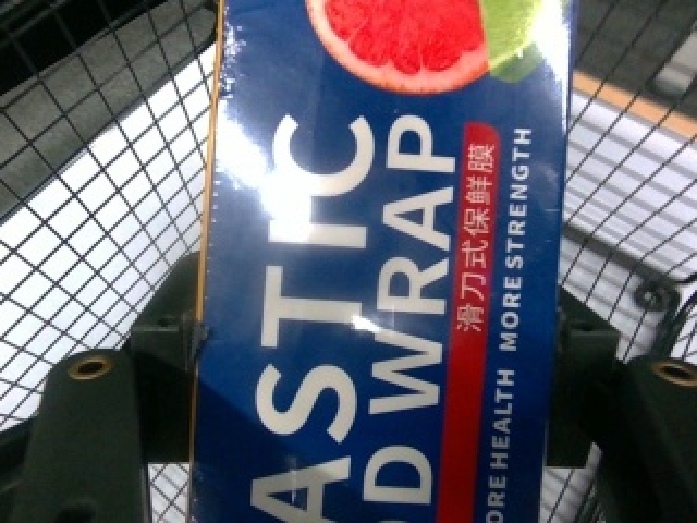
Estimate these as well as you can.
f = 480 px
1. Can the camera see the box right now?
yes
